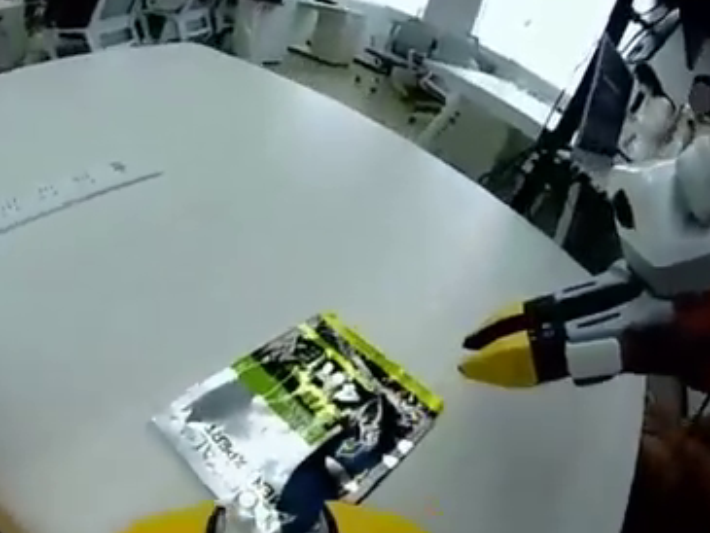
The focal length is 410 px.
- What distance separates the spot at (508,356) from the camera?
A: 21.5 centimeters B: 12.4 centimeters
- A: 21.5 centimeters
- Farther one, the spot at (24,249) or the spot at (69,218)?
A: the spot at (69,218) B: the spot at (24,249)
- A: the spot at (69,218)
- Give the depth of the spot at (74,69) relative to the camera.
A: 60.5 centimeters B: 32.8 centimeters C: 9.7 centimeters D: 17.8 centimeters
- A: 60.5 centimeters
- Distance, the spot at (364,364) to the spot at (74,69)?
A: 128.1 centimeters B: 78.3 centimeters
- B: 78.3 centimeters
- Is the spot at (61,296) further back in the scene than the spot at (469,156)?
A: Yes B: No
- B: No
